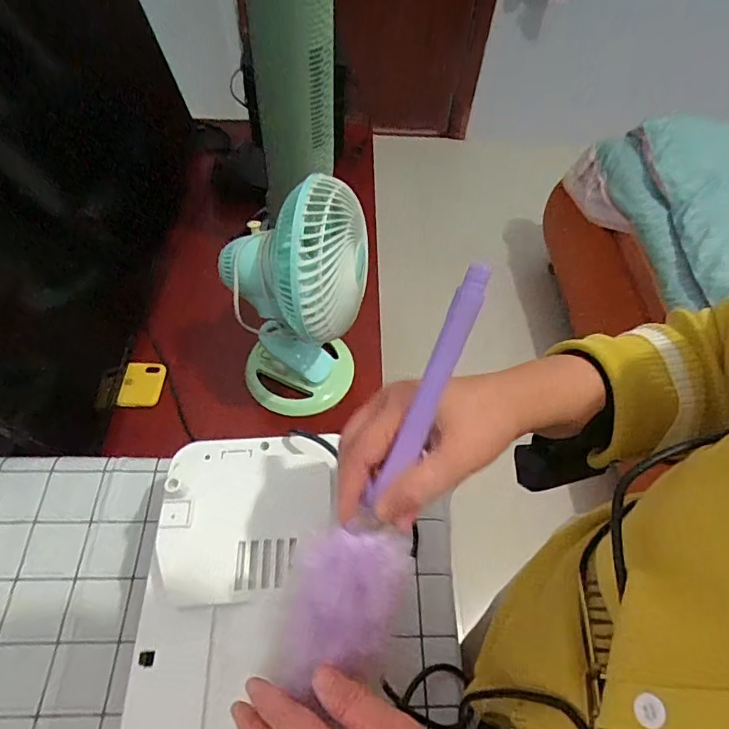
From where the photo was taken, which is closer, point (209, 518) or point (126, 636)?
point (209, 518)

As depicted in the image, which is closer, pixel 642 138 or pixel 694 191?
pixel 694 191

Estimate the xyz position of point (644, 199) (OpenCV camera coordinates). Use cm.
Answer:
(78.0, -46.1, 142.3)

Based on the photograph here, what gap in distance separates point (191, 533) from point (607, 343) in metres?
0.364

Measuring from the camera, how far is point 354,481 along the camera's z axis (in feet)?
1.032

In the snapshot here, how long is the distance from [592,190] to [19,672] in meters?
1.709

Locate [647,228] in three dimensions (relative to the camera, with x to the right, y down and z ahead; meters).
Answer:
(0.767, -0.369, 1.382)

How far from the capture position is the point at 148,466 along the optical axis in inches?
23.45

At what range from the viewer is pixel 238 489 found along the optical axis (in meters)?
0.458

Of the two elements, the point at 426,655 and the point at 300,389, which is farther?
the point at 300,389

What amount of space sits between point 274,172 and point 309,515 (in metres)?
0.706

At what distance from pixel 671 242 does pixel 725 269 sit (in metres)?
0.156

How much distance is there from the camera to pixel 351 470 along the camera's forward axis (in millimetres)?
315

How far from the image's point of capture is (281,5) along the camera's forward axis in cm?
61.1

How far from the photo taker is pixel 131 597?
0.519m

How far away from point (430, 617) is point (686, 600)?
1.155 feet

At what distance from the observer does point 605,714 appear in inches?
8.63

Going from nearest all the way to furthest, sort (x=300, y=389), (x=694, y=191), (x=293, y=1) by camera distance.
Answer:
(x=293, y=1) → (x=300, y=389) → (x=694, y=191)

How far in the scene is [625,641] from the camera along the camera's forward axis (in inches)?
8.94

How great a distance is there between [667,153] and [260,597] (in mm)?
1622

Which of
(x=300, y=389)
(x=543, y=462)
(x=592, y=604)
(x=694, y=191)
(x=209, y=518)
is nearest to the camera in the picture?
(x=592, y=604)

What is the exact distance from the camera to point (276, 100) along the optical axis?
776 mm

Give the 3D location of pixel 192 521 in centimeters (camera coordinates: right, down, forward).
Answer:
(-15.0, 13.7, 44.2)
